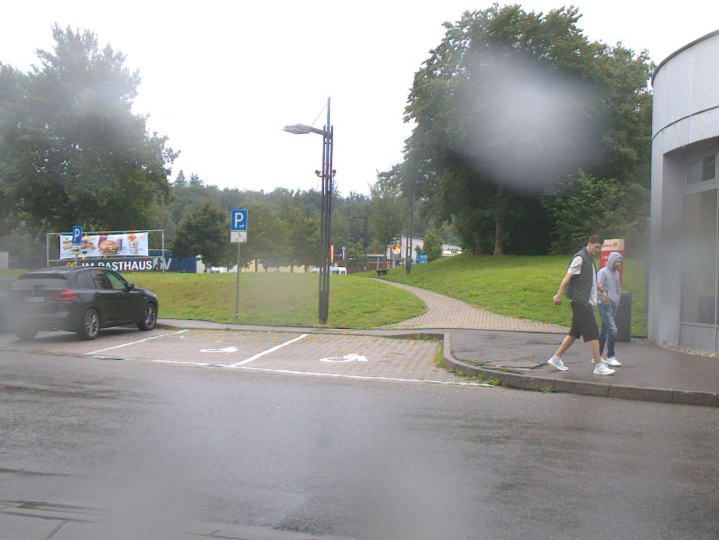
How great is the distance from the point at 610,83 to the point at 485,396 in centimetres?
3455

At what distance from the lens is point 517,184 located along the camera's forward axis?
47.4 m

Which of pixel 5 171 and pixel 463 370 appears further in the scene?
pixel 5 171

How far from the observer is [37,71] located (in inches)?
1978

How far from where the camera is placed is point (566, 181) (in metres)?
43.5

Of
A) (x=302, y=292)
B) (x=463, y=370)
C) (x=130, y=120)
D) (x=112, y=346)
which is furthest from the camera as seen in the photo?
(x=130, y=120)

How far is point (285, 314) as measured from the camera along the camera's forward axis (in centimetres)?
2598

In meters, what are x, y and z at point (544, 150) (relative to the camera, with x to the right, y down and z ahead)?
(9.67, -5.95, 44.24)

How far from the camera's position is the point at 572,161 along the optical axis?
43.9 m

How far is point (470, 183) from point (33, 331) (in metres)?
34.1

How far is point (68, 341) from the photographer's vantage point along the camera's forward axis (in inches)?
799

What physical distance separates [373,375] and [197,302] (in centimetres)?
1755

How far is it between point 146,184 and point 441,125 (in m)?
19.4

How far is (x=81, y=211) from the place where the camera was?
5740cm

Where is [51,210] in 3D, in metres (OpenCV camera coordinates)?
(-21.48, -3.97, 60.78)

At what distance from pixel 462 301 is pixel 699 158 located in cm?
1352

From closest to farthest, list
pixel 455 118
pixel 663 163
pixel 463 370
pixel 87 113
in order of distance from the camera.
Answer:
pixel 463 370 → pixel 663 163 → pixel 455 118 → pixel 87 113

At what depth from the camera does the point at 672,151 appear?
1650 cm

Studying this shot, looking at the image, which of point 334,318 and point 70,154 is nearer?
point 334,318

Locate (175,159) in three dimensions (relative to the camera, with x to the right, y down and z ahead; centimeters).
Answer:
(-1169, -666, 5502)

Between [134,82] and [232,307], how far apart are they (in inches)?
1217

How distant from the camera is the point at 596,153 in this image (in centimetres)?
4802

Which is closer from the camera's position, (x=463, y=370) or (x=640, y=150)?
(x=463, y=370)
